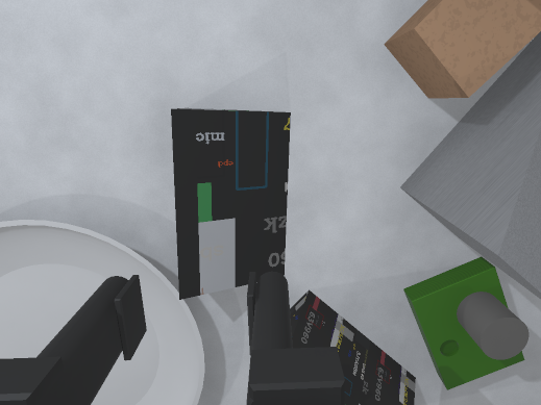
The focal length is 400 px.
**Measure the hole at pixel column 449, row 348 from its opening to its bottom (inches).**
0.2

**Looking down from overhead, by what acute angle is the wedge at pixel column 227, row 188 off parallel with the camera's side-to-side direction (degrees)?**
88

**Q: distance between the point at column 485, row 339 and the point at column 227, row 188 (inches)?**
7.6

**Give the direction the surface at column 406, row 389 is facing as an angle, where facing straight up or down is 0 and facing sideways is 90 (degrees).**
62

